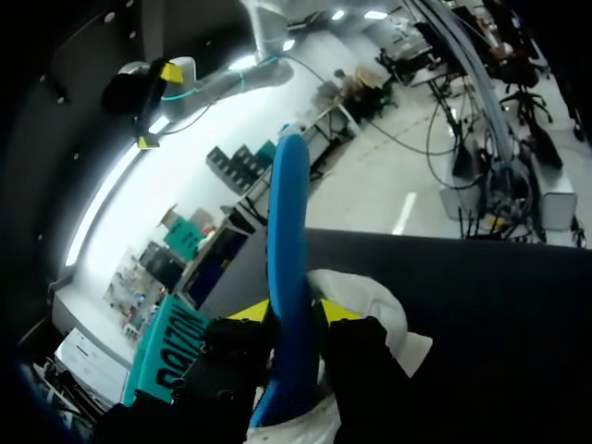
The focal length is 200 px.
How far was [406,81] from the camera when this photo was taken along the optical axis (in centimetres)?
334.3

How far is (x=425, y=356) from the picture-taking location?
0.11m

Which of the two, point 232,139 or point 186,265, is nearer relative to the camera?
point 186,265

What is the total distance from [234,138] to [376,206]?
2429 mm

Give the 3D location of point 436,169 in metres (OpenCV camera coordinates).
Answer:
(1.131, -0.467, 1.247)

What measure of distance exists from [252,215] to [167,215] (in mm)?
1316

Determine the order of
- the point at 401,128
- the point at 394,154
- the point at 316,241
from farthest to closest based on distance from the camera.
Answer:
the point at 401,128 > the point at 394,154 > the point at 316,241

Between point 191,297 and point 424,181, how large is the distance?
293.1 centimetres

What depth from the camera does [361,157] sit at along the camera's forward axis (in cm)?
248.9

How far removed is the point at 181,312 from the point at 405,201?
154.1 cm

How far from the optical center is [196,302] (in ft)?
7.53

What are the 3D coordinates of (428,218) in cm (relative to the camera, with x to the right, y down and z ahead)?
(84.8, -5.4, 105.4)

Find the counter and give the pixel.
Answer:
(499, 296)

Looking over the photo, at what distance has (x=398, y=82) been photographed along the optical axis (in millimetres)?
3636

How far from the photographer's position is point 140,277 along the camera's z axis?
224.5 centimetres

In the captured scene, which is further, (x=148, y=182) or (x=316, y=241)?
(x=148, y=182)

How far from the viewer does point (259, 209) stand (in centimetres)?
317.8

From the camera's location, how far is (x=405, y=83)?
3.40 meters
